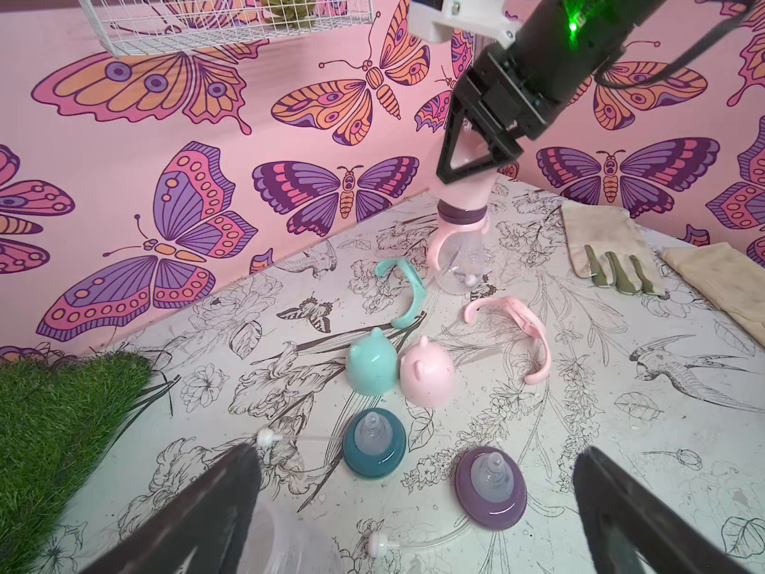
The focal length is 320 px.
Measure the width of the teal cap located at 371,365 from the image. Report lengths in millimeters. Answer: 66 millimeters wide.
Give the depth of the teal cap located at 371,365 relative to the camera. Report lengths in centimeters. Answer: Roughly 37.5 centimeters from the viewpoint.
